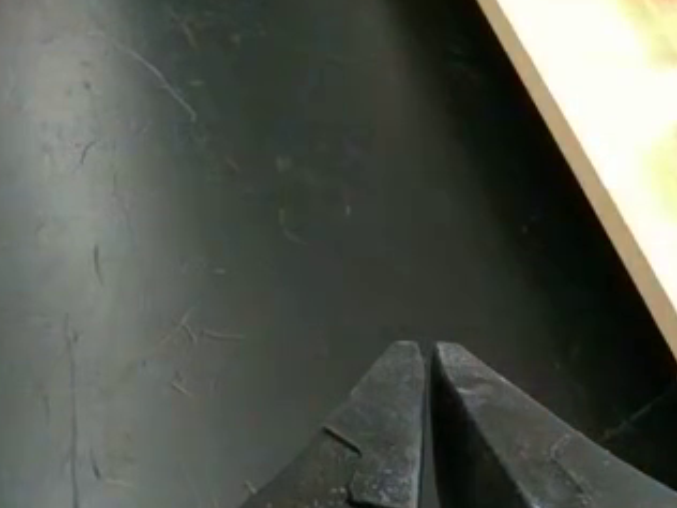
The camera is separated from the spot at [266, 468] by 218 mm.
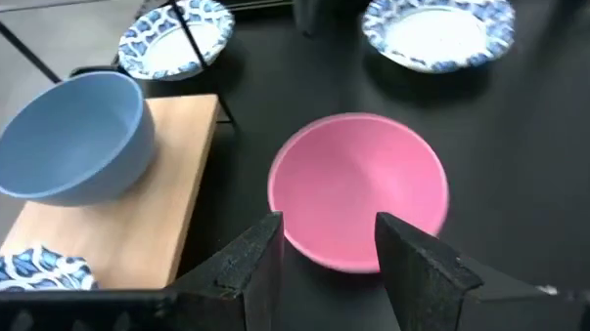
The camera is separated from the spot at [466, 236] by 295 mm.
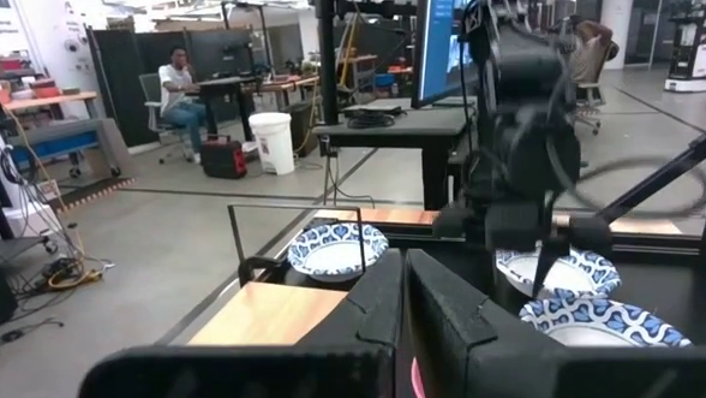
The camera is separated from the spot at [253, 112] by 4981 mm.
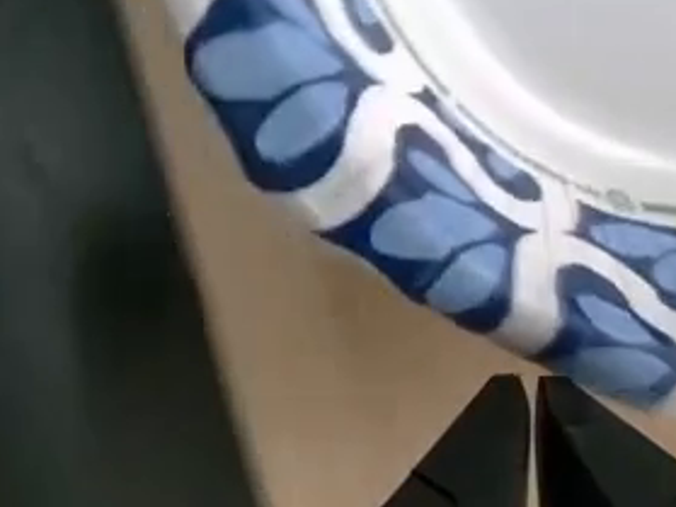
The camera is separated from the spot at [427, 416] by 136 mm.
